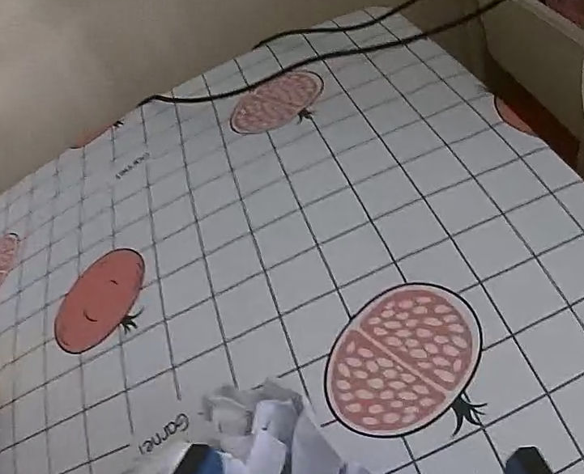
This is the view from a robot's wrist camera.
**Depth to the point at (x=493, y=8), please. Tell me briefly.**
39.1 cm from the camera.

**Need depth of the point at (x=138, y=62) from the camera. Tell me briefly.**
Estimated at 44.5 cm.

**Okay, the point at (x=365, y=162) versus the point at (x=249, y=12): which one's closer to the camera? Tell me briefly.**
Going with the point at (x=365, y=162).

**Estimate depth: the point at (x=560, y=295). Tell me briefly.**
Around 19.1 cm.

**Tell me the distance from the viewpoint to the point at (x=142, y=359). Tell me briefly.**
About 24.3 cm.

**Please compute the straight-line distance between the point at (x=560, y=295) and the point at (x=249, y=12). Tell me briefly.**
roughly 37.8 cm

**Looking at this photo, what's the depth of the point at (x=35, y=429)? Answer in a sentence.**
The camera is 23.9 cm from the point at (x=35, y=429).

